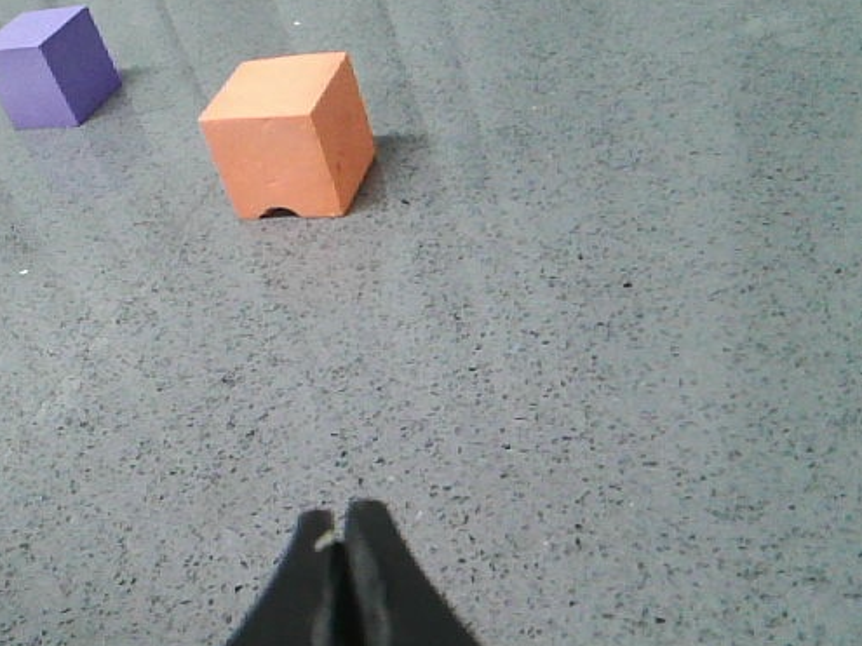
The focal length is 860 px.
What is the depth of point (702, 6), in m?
0.50
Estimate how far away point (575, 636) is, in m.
0.25
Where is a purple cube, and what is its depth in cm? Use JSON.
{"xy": [49, 68], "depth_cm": 57.0}
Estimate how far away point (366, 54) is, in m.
0.57
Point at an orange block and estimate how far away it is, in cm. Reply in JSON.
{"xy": [284, 126], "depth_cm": 40.5}
